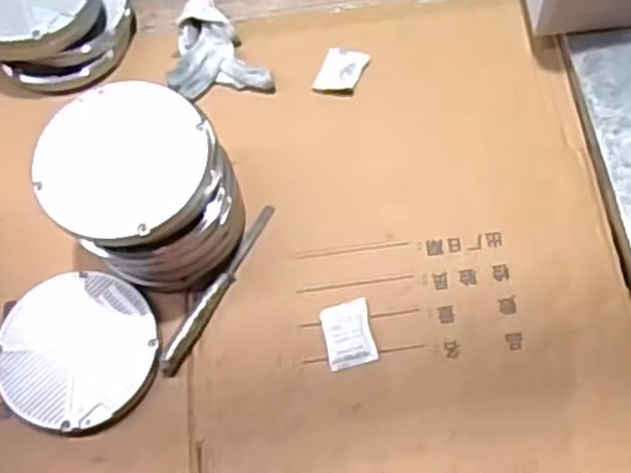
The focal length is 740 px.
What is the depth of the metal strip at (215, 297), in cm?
69.0
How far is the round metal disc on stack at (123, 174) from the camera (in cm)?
60.8
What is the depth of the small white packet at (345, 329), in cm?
67.4
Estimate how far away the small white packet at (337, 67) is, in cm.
78.0
